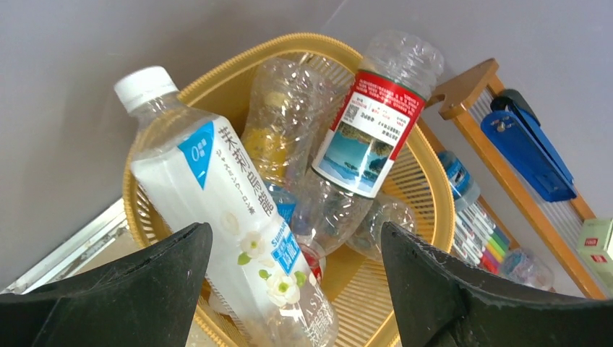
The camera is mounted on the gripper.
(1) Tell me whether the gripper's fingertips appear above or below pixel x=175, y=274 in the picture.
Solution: above
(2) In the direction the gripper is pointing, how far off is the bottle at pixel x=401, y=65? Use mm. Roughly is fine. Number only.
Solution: 131
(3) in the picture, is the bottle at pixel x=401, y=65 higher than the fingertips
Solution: yes
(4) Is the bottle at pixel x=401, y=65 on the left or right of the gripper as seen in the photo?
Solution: right
